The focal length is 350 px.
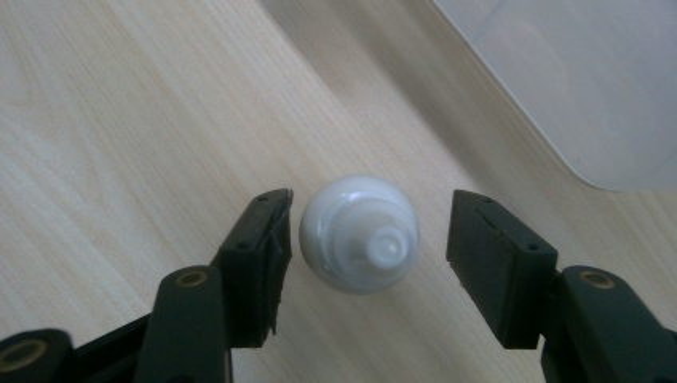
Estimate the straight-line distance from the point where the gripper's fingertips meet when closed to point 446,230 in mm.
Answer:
45

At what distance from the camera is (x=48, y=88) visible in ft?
0.429

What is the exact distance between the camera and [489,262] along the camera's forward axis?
0.080m

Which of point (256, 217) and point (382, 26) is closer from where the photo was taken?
point (256, 217)

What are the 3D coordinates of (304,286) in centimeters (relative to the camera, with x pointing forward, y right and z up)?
(13.4, -1.3, -3.7)

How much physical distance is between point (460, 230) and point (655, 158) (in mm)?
116

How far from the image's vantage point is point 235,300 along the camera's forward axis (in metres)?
0.069

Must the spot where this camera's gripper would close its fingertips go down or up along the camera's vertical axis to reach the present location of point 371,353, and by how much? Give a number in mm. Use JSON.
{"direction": "down", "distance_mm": 57}

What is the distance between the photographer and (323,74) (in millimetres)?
138

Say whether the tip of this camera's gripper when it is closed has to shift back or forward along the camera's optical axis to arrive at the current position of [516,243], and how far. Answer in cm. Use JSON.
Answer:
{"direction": "back", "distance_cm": 4.1}

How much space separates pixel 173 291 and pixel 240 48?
105mm

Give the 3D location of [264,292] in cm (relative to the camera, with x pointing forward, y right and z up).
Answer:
(7.1, -1.5, -2.1)

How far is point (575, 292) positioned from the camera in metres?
0.062

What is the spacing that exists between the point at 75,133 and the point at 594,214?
21.0 centimetres

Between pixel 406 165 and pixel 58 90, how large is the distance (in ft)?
0.449

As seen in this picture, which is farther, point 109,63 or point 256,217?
point 109,63

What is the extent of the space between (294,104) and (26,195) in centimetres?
10.6

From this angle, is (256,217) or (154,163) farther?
(154,163)

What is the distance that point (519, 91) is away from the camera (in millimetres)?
143

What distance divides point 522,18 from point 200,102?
0.449 feet

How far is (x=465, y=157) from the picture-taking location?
141 millimetres

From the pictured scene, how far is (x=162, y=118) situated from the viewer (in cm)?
13.3

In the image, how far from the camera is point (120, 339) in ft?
0.198

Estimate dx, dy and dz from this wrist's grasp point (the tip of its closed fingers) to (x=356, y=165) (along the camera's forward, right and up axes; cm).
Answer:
(2.5, -0.1, 1.7)

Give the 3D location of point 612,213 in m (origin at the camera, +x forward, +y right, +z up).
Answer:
(0.144, 0.115, -0.009)
